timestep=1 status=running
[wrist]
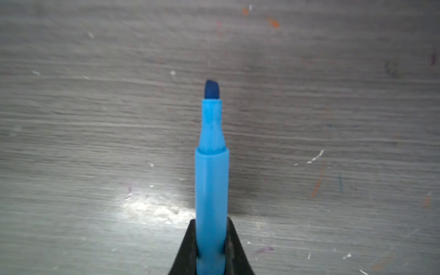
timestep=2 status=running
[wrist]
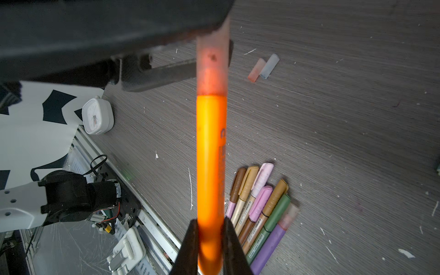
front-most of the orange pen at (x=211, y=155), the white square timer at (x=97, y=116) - the orange pen
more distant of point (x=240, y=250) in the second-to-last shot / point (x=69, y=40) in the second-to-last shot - point (x=69, y=40) in the second-to-last shot
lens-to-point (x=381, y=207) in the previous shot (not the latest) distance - 10 cm
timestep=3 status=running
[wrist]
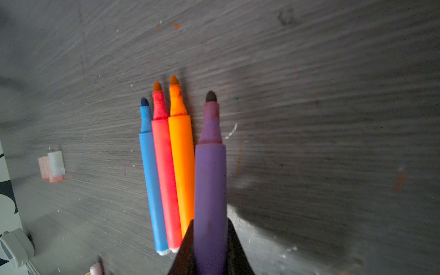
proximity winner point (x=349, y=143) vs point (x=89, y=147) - point (x=349, y=143)
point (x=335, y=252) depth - 8 cm
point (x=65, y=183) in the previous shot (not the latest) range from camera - 31 cm
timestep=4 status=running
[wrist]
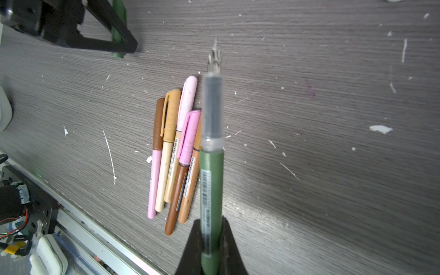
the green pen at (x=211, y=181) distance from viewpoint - 7 cm
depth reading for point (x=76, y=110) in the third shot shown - 19 cm
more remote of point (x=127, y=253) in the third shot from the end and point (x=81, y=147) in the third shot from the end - point (x=81, y=147) in the third shot from the end
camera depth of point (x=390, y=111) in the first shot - 9 cm
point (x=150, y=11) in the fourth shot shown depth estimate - 21 cm
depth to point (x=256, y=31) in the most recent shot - 16 cm
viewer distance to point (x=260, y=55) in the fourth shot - 15 cm
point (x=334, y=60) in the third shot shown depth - 7 cm
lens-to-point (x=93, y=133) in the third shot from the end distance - 46 cm
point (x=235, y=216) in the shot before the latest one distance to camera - 11 cm
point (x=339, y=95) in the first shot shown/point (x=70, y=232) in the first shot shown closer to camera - point (x=339, y=95) in the first shot shown
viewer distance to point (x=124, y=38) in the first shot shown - 9 cm
